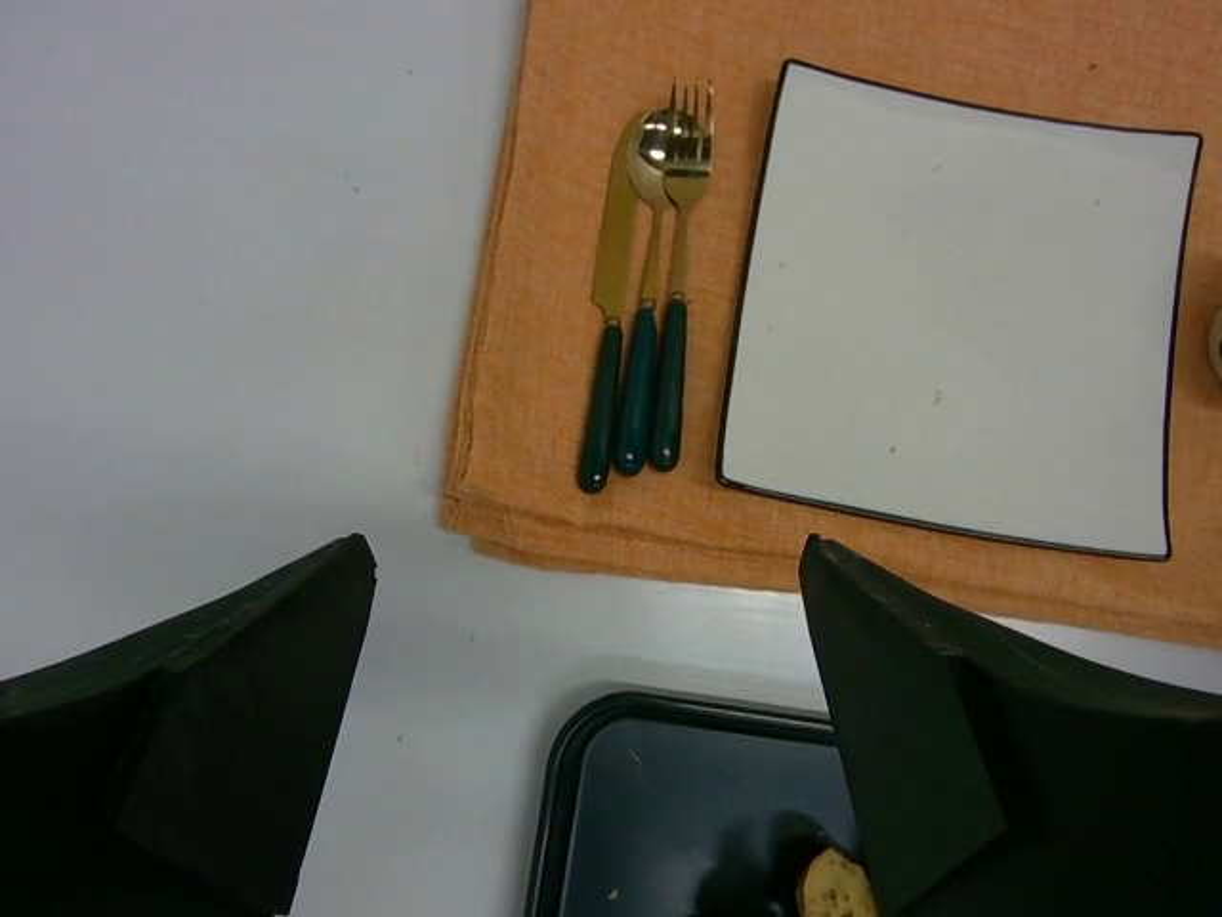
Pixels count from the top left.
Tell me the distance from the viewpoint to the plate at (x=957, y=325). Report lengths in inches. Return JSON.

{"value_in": 14.5}

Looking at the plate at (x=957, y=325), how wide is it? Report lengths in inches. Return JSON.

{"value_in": 8.4}

